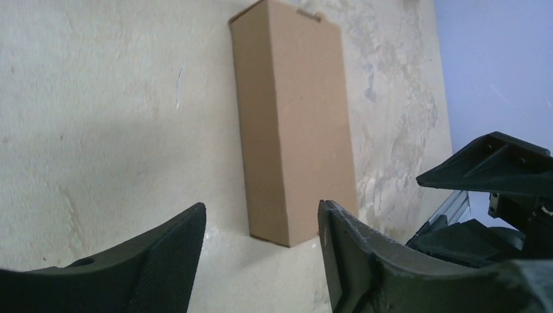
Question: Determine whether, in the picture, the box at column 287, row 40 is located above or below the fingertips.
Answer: above

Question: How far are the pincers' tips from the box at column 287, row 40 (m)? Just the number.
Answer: 0.128

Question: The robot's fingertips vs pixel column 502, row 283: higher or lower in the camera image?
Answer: higher

